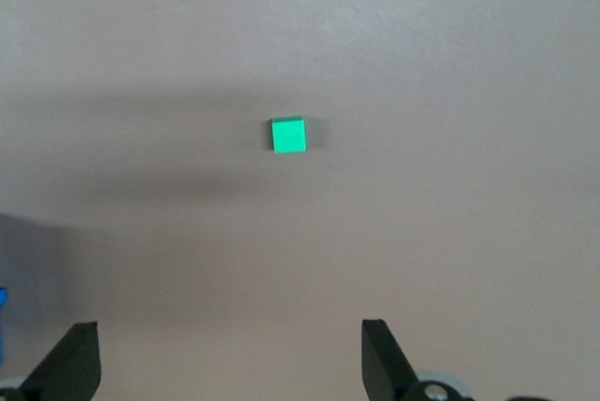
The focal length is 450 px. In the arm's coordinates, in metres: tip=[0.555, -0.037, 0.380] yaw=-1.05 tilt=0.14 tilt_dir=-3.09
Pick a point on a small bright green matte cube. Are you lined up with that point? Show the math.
Small bright green matte cube: pixel (289, 130)
Where the gripper would land: (268, 138)
Error right in the picture ≈ 0.024 m
Error up in the picture ≈ 0.014 m
Picture right, in the arm's axes = (cos(yaw), sin(yaw)) = (cos(-1.05), sin(-1.05)) = (0.498, -0.867)
Picture up, in the arm's axes = (-sin(yaw), cos(yaw)) = (0.867, 0.498)
Move = error right × picture right + error up × picture up = 0.024 × (0.498, -0.867) + 0.014 × (0.867, 0.498) = (0.024, -0.014) m
Target = tip + move = (0.555, -0.037) + (0.024, -0.014) = (0.579, -0.051) m
Length of the move = √(0.024² + (-0.014)²) = 0.028 m
Lined up (within 0.02 m)? 0.028 ≥ 0.02, so no
